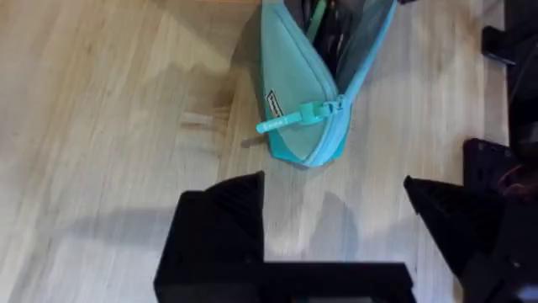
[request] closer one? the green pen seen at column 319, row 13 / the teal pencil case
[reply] The teal pencil case
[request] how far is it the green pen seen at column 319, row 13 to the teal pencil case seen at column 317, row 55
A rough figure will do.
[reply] 3 inches
